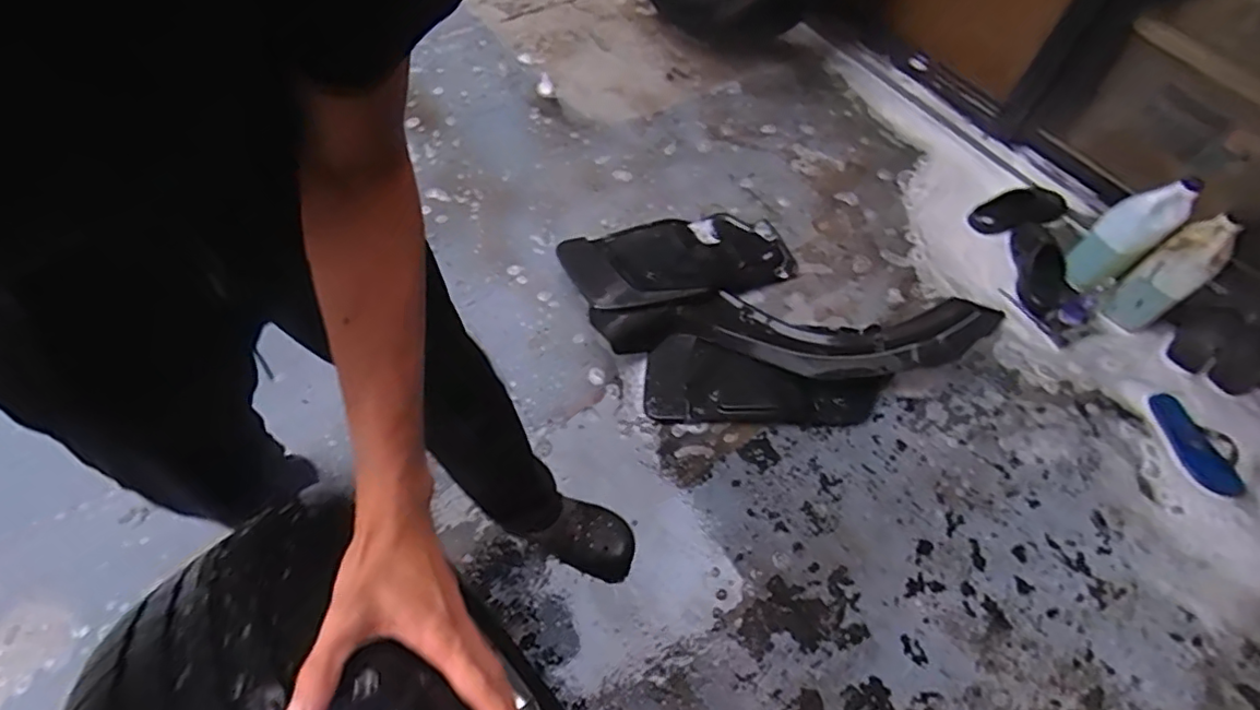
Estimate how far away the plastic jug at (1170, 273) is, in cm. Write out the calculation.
Endpoints: (1107, 323), (1237, 223)
Physical size ≈ 37.9 cm
Apparent size = sqrt((1237 - 1107)^2 + (323 - 223)^2) = 164 px
Focal length ≈ 610 px
Distance from the camera = focal length * physical size / apparent size = 610 * 37.9 / 164 = 141.0 cm
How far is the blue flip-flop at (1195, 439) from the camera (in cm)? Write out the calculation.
Endpoints: (1149, 396), (1233, 497)
Physical size ≈ 28.4 cm
Apparent size = sqrt((1233 - 1149)^2 + (497 - 396)^2) = 131 px
Distance from the camera = focal length * physical size / apparent size = 610 * 28.4 / 131 = 132.2 cm
